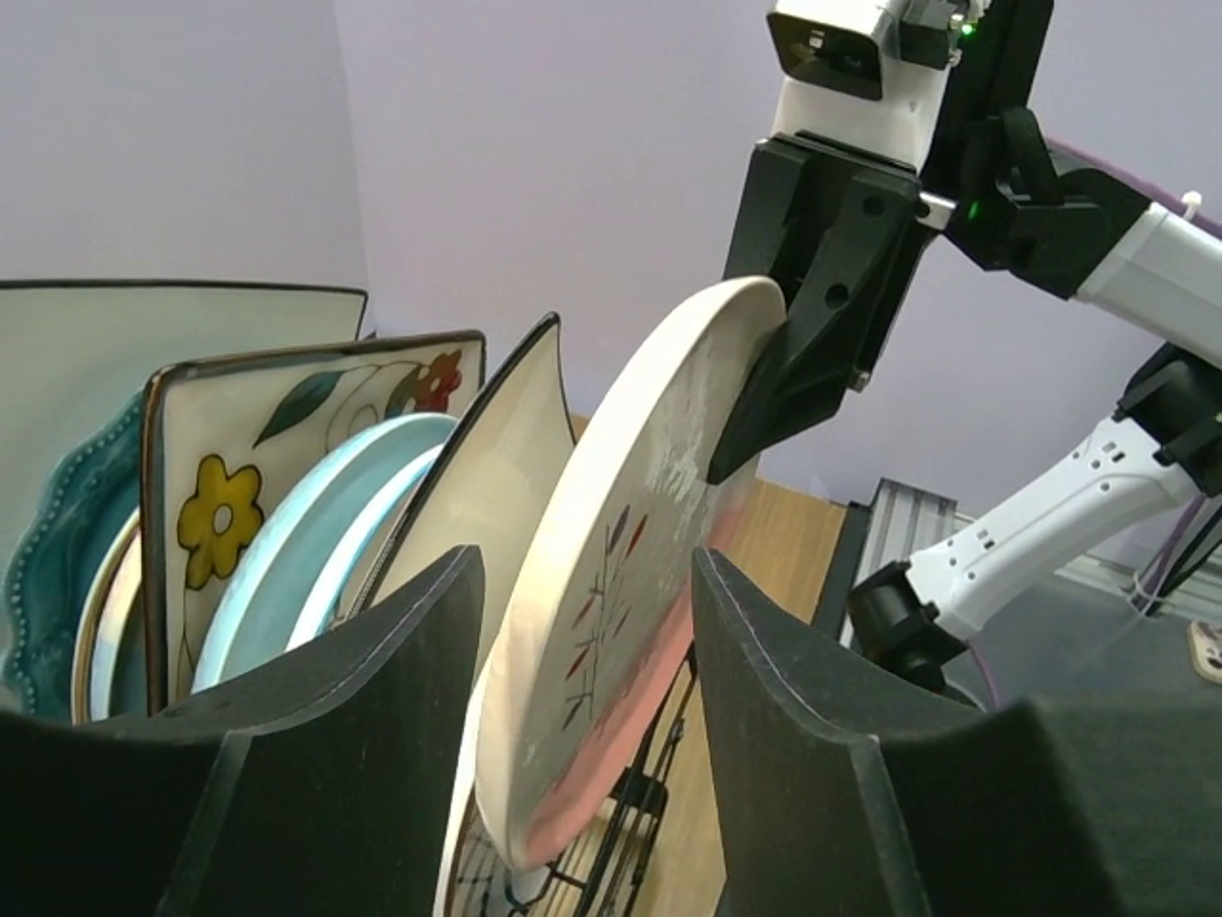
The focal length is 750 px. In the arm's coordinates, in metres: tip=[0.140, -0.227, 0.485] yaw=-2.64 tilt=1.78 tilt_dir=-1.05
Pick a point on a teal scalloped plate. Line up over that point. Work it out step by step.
Teal scalloped plate: at (90, 495)
Where the gripper would land: (558, 865)
Error right in the picture ≈ -0.189 m
Error up in the picture ≈ 0.111 m
Picture right, in the arm's axes = (cos(yaw), sin(yaw)) = (cos(-2.64), sin(-2.64)) = (-0.877, -0.481)
Picture up, in the arm's axes = (-sin(yaw), cos(yaw)) = (0.481, -0.877)
Move = error right × picture right + error up × picture up = -0.189 × (-0.877, -0.481) + 0.111 × (0.481, -0.877) = (0.219, -0.006) m
Goal = tip + move = (0.140, -0.227) + (0.219, -0.006) = (0.359, -0.233) m
Length of the move = √(0.219² + (-0.006)²) = 0.219 m
Lined up to begin with (within 0.02 m)? 0.219 ≥ 0.02, so no
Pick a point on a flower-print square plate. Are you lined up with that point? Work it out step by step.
Flower-print square plate: at (592, 644)
Where the gripper would land: (558, 865)
Error right in the picture ≈ 0.005 m
Error up in the picture ≈ 0.032 m
Picture right, in the arm's axes = (cos(yaw), sin(yaw)) = (cos(-2.64), sin(-2.64)) = (-0.877, -0.481)
Picture up, in the arm's axes = (-sin(yaw), cos(yaw)) = (0.481, -0.877)
Move = error right × picture right + error up × picture up = 0.005 × (-0.877, -0.481) + 0.032 × (0.481, -0.877) = (0.011, -0.030) m
Goal = tip + move = (0.140, -0.227) + (0.011, -0.030) = (0.151, -0.257) m
Length of the move = √(0.011² + (-0.030)²) = 0.032 m
Lined up (within 0.02 m)? 0.032 ≥ 0.02, so no
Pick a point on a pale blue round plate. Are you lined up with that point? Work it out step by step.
Pale blue round plate: at (264, 597)
Where the gripper would land: (558, 865)
Error right in the picture ≈ -0.103 m
Error up in the picture ≈ 0.061 m
Picture right, in the arm's axes = (cos(yaw), sin(yaw)) = (cos(-2.64), sin(-2.64)) = (-0.877, -0.481)
Picture up, in the arm's axes = (-sin(yaw), cos(yaw)) = (0.481, -0.877)
Move = error right × picture right + error up × picture up = -0.103 × (-0.877, -0.481) + 0.061 × (0.481, -0.877) = (0.120, -0.004) m
Goal = tip + move = (0.140, -0.227) + (0.120, -0.004) = (0.260, -0.231) m
Length of the move = √(0.120² + (-0.004)²) = 0.120 m
Lined up (within 0.02 m)? 0.120 ≥ 0.02, so no
